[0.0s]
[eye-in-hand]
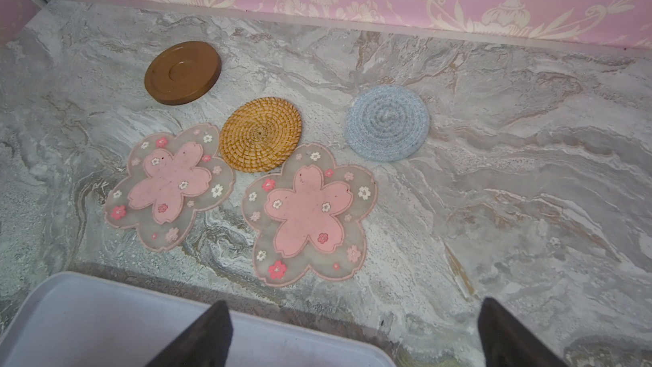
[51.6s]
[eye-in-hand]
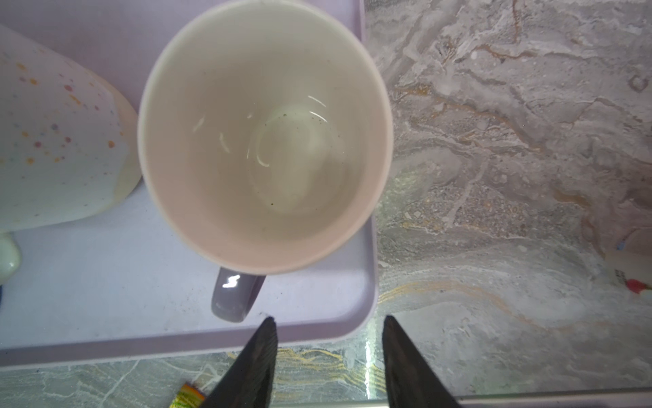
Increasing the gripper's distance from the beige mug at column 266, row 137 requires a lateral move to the right.
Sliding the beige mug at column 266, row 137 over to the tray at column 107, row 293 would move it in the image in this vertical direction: down.
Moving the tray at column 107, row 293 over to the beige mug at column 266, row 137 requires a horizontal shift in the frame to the right.
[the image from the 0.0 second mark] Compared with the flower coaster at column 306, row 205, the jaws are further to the right in the image.
